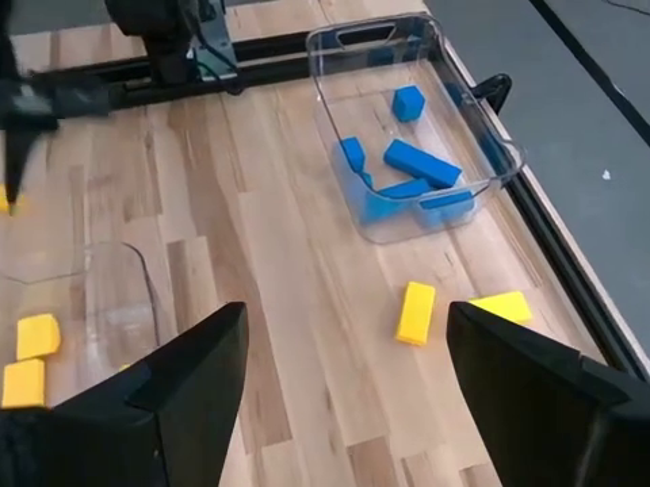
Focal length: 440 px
(1) camera to the yellow bin at [134, 283] distance pls
In cm, please.
Solution: 45.7
(2) Range to the spot at [267, 20]? In cm, please.
Solution: 67.8
(3) Could you estimate how far the spot at [492, 444] is from the camera? In cm, please.
Solution: 8.7
(4) Distance, the yellow bin at [134, 283] to the spot at [492, 444]? In cm, please.
Solution: 43.8
(5) Tell me if the spot at [336, 88] is nearer to the camera than 30 cm. Return a boolean.
Solution: False
(6) what is distance between the spot at [336, 88] and the spot at [439, 318]
In cm, please.
Solution: 34.9
